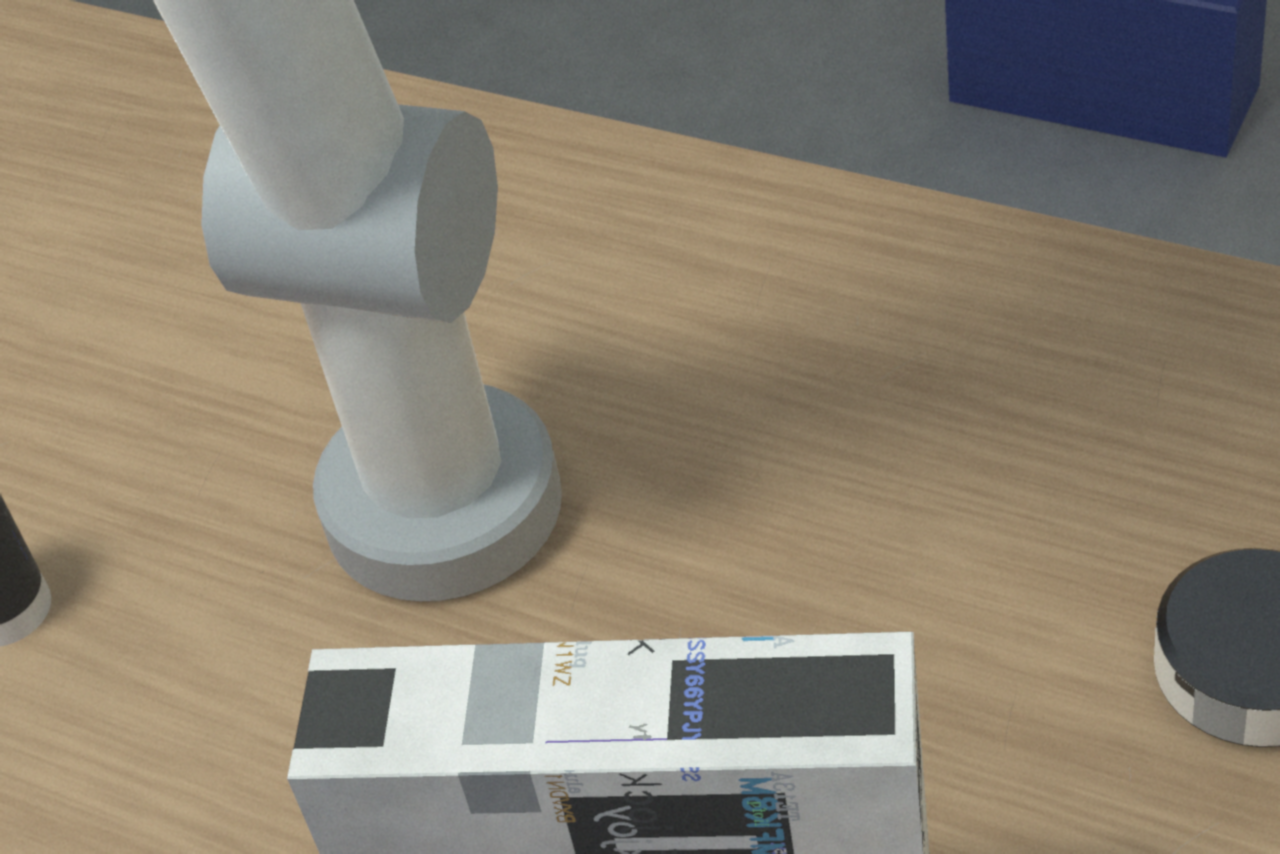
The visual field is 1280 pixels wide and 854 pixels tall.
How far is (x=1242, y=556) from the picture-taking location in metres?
0.991

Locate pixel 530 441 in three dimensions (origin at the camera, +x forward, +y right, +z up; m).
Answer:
(1.091, -0.052, -0.007)

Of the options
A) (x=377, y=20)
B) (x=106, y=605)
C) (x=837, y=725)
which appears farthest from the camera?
(x=377, y=20)

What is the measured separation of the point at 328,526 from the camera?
107.5cm

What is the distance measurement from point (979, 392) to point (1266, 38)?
164.6 cm

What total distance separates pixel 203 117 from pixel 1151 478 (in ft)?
1.966

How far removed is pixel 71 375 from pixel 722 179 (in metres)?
0.362

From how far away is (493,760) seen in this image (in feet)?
2.674

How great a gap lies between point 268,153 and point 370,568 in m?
0.248

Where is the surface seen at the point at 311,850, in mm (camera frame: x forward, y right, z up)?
(994, -141, -182)

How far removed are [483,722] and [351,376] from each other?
0.747 ft

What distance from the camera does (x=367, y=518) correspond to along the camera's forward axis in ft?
3.516

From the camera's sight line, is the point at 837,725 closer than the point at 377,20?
Yes

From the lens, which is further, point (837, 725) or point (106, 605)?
point (106, 605)

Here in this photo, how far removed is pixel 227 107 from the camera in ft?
2.855

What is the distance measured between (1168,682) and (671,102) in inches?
70.12

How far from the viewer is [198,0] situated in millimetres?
815

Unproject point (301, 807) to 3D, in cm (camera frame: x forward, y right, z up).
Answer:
(83.6, -12.3, -13.8)

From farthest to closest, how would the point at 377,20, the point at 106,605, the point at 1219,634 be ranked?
1. the point at 377,20
2. the point at 106,605
3. the point at 1219,634

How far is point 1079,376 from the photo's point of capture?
3.675 feet

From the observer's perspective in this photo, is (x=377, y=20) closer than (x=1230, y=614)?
No

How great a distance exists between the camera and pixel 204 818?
39.87 inches

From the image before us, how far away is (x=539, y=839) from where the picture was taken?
842mm
